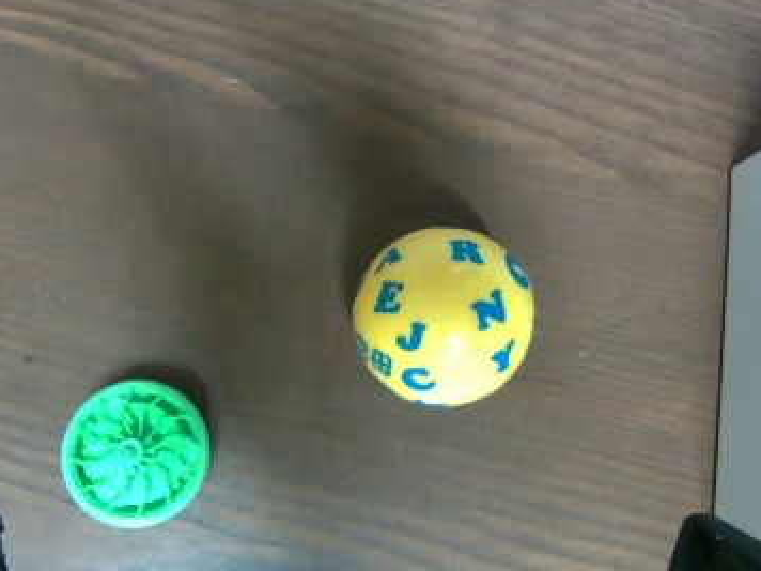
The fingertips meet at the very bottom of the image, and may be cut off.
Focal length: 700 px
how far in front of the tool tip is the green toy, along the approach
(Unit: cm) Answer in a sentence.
The green toy is 12.9 cm ahead.

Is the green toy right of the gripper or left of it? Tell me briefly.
From what I can see, left.

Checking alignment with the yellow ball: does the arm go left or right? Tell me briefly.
Right.

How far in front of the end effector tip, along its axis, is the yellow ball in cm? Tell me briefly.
13.4 cm or so.

